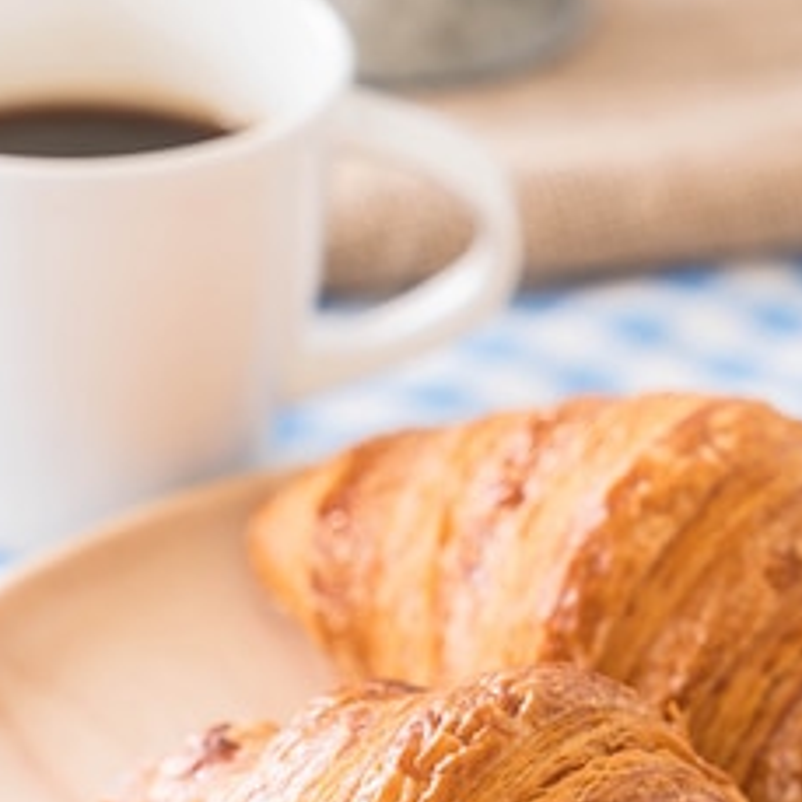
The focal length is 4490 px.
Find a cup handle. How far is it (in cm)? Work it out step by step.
Position in the image: (439, 288)
Edge pixels: (372, 372), (457, 127)
Size in pixels = sqrt((457 - 372)**2 + (372 - 127)**2) = 259 px
Real size ~ 4.1 cm
Depth = focal length * real size / size in pixels = 4490 * 4.1 / 259 = 71.1 cm
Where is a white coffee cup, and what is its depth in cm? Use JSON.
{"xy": [106, 250], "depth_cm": 65.7}
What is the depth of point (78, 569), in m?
0.662
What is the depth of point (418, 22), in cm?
81.4
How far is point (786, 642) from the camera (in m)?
0.599
